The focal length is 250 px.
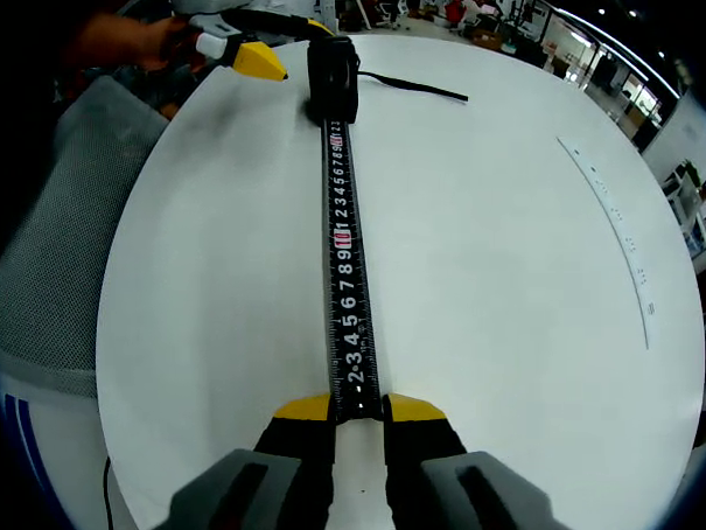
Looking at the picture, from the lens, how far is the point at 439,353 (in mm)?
129

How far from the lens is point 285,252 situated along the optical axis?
0.159 m

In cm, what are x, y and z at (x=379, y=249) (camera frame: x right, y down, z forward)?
(1.7, -1.0, 15.7)

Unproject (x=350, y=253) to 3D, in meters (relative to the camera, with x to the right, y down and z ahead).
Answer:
(-0.001, -0.006, 0.140)

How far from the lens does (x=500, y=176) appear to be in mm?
183

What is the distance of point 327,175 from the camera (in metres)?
0.171

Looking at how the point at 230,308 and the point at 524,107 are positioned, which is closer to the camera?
the point at 230,308

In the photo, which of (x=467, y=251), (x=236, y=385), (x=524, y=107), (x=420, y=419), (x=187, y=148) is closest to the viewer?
(x=420, y=419)

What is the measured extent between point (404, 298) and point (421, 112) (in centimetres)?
20.5

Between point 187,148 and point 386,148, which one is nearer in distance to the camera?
point 386,148

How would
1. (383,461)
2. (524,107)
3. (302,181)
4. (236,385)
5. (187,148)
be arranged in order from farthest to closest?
(524,107) → (187,148) → (302,181) → (236,385) → (383,461)

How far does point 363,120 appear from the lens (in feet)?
0.708

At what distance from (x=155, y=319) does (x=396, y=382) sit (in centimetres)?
17.9

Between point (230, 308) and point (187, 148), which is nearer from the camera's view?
point (230, 308)

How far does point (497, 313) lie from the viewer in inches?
5.35

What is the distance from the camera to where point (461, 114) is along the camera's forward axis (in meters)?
0.224

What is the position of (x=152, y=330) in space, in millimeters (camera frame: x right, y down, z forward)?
(-156, 48, 139)

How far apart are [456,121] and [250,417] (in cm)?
31.4

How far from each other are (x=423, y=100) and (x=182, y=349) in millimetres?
333

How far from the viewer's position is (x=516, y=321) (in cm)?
13.3

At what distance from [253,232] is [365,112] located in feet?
0.554

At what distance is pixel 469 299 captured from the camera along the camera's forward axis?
0.462 ft

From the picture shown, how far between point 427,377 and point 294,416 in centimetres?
7.7
